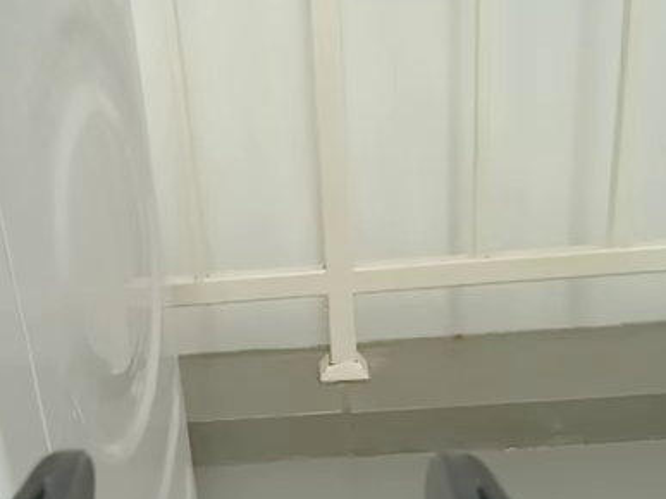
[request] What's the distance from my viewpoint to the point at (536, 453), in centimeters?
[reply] 123.8
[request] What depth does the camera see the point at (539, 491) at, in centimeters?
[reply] 112.7
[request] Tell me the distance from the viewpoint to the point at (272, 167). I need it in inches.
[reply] 55.8
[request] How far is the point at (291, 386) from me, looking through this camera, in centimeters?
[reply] 133.0
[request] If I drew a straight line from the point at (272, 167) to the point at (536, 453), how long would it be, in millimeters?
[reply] 610
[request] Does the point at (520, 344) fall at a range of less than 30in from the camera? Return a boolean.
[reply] False
